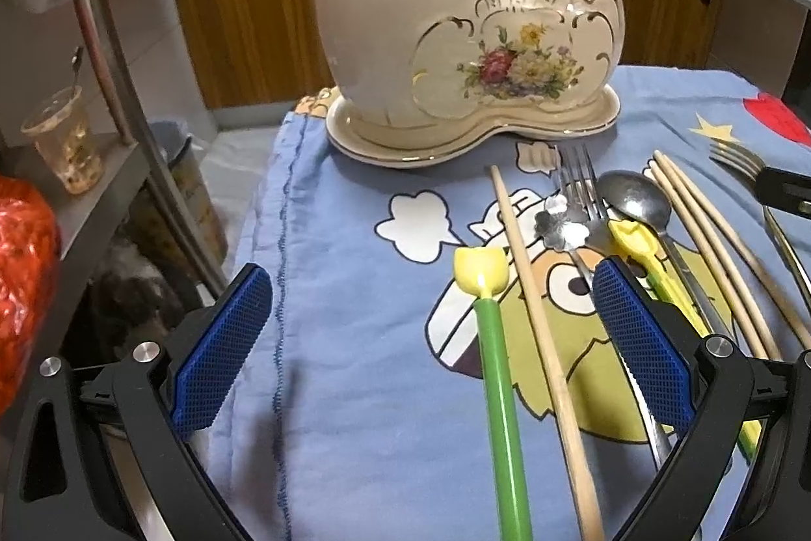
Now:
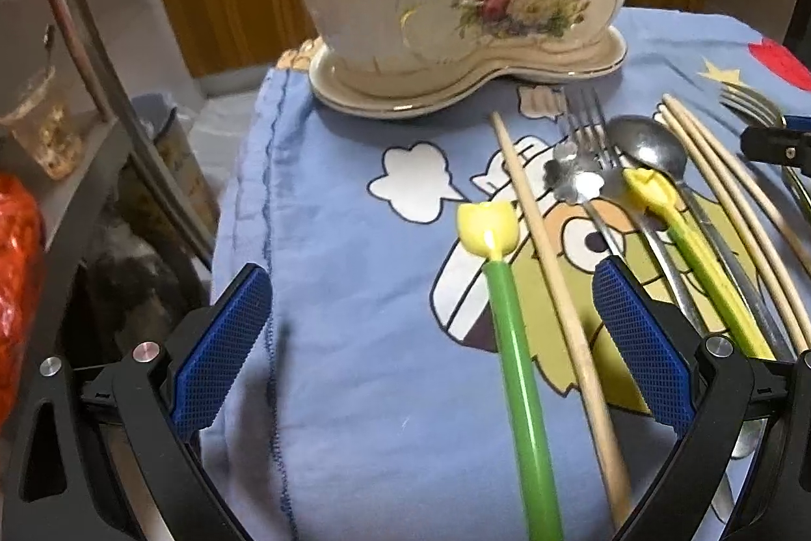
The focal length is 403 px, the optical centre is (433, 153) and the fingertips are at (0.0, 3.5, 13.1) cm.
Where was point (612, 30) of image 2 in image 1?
[608, 89]
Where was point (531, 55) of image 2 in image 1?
[529, 114]
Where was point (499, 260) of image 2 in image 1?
[489, 298]
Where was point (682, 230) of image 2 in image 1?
[660, 277]
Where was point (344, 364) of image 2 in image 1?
[347, 380]
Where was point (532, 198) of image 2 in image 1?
[523, 245]
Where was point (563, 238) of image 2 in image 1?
[549, 282]
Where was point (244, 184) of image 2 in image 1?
[262, 218]
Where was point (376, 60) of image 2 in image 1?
[388, 115]
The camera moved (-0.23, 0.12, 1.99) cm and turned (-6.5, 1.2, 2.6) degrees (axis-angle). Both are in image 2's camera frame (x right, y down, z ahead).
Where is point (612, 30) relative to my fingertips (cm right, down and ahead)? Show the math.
Match in image 1: (608, 89)
Lens distortion: too large to triangulate
Estimated depth ≈ 22.9 cm
Right of the camera ≈ 11.3 cm
Down from the camera ≈ -7.8 cm
From the fingertips = (right, down, depth) - fingertips = (11.3, -7.8, 22.9) - (0.0, 3.5, 13.1) = (11.3, -11.3, 9.8) cm
Would closing now pinch that exact spot? no
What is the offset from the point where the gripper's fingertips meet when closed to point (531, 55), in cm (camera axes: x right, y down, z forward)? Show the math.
Match in image 1: (529, 114)
Lens distortion: too large to triangulate
Estimated depth ≈ 19.9 cm
Right of the camera ≈ 5.0 cm
Down from the camera ≈ -5.0 cm
From the fingertips = (right, down, depth) - fingertips = (5.0, -5.0, 19.9) - (0.0, 3.5, 13.1) = (5.0, -8.5, 6.8) cm
Would closing now pinch that exact spot? no
